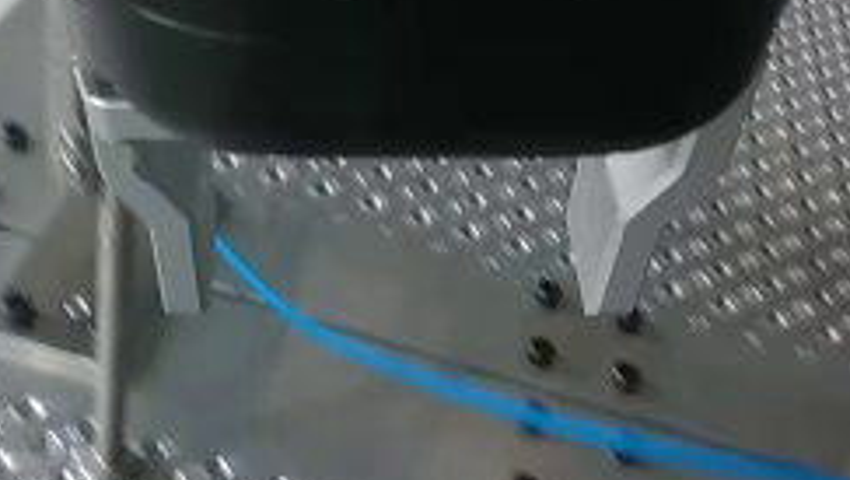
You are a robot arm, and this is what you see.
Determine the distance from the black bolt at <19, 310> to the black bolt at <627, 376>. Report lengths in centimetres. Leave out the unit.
20.6

